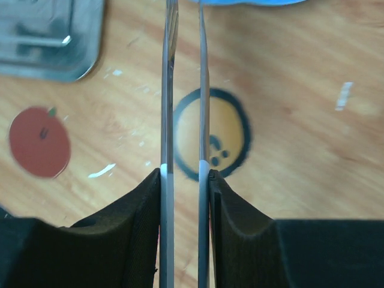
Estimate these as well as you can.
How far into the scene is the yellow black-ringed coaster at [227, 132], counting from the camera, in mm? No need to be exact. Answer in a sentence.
Along the camera's viewing axis, the yellow black-ringed coaster at [227, 132] is 247 mm out.

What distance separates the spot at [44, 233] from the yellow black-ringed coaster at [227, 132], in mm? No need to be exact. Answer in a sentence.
The direct distance between the spot at [44, 233] and the yellow black-ringed coaster at [227, 132] works out to 220 mm.

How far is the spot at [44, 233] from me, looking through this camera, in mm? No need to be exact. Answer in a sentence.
The camera sees the spot at [44, 233] at a depth of 36 mm.

